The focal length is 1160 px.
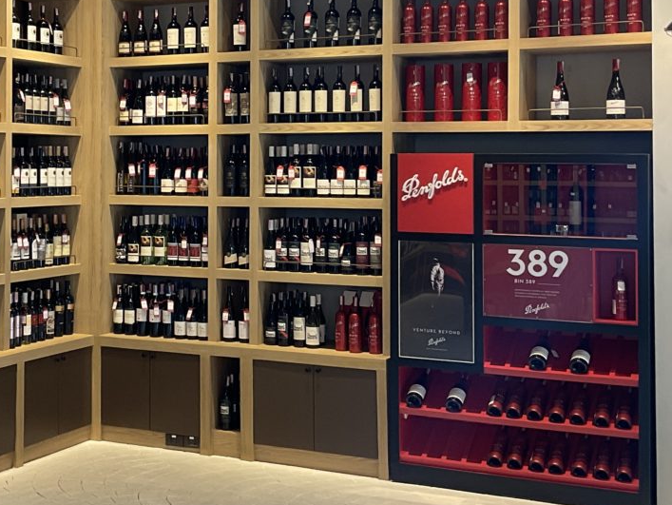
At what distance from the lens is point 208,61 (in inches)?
267

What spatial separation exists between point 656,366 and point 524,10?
193 cm

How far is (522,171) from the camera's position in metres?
6.20

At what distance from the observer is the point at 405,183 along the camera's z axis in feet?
21.0

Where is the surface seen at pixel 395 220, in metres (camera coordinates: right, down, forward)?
(0.32, -0.18, 6.46)

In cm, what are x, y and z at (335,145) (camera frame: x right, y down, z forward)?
(-1, -64, 692)

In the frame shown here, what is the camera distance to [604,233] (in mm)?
6081

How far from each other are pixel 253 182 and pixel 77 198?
1.14 meters

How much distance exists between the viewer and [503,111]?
248 inches

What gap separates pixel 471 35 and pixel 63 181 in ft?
8.43

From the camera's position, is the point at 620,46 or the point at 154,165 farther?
the point at 154,165

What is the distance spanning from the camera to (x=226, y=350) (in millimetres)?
6806

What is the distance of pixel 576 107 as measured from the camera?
6.37m

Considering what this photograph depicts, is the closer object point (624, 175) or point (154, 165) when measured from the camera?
point (624, 175)

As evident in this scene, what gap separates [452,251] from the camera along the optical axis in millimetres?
6336

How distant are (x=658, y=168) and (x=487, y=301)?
1100 millimetres

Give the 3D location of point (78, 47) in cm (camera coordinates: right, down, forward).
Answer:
(-160, -128, 703)

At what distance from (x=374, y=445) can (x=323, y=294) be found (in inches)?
38.5

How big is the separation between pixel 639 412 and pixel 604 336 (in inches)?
18.9

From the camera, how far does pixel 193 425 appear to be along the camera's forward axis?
274 inches
